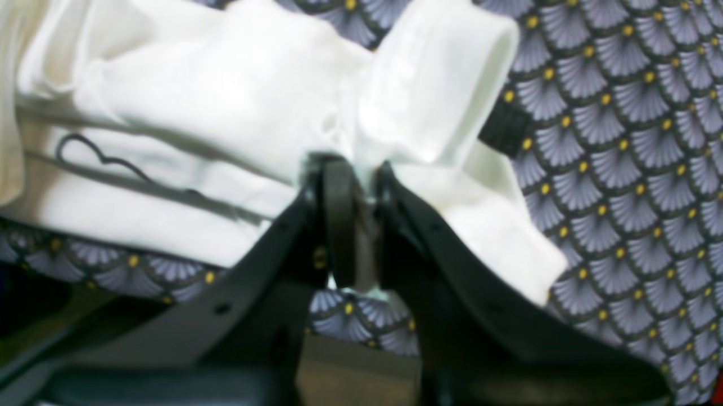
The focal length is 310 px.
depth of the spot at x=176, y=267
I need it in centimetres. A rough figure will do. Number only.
16
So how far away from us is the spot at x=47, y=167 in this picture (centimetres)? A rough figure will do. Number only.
14
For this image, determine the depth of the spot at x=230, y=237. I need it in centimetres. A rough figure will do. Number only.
15
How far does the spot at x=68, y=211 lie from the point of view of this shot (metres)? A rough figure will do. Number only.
0.14
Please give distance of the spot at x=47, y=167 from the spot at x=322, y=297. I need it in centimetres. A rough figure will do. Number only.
14
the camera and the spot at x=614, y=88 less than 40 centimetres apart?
yes
